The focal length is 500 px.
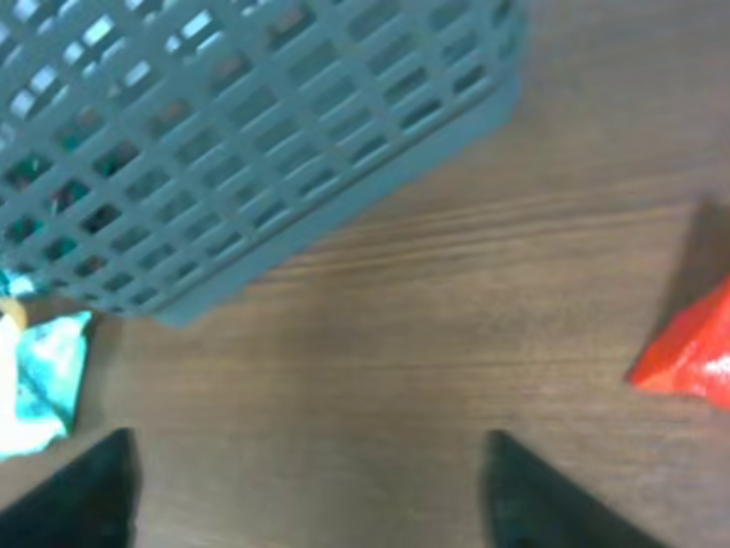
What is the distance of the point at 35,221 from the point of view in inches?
9.95

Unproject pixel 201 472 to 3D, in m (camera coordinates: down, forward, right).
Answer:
(0.123, 0.297, -0.102)

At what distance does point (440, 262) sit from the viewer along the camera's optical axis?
299 millimetres

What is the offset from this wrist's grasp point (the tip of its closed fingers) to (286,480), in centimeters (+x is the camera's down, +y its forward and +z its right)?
(7.9, 17.5, -3.3)

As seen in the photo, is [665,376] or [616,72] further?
[616,72]

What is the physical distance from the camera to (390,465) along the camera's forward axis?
249mm

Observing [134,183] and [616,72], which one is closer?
[134,183]

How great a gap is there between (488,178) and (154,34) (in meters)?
0.206

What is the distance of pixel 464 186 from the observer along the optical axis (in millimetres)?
321

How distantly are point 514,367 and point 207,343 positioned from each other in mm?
215

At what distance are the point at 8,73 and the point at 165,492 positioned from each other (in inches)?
9.84

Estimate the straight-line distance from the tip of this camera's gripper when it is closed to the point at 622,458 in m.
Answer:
0.167

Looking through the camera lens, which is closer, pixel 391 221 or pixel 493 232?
pixel 493 232

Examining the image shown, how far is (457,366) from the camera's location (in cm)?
26.1

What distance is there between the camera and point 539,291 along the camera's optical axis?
0.263 metres

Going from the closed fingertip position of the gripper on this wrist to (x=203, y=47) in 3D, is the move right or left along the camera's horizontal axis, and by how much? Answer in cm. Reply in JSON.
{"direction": "left", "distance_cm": 6.1}

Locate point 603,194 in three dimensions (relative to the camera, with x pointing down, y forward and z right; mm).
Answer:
(-42, 275, 125)

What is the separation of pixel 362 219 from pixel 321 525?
0.193 metres

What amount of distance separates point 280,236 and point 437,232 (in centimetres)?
10.6

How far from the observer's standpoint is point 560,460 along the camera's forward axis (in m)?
0.219

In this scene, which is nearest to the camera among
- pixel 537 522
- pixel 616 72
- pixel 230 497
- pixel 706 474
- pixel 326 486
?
pixel 537 522

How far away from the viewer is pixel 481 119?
324 mm

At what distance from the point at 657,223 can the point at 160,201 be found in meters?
0.260

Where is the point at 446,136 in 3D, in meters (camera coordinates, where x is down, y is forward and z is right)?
(-0.088, 0.323, 0.051)

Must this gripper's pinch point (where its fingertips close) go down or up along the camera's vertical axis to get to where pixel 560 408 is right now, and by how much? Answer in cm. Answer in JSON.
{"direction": "down", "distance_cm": 2.6}

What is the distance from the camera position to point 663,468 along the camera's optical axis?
0.667 ft

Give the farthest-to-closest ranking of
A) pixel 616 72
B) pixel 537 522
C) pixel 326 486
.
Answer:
1. pixel 616 72
2. pixel 326 486
3. pixel 537 522
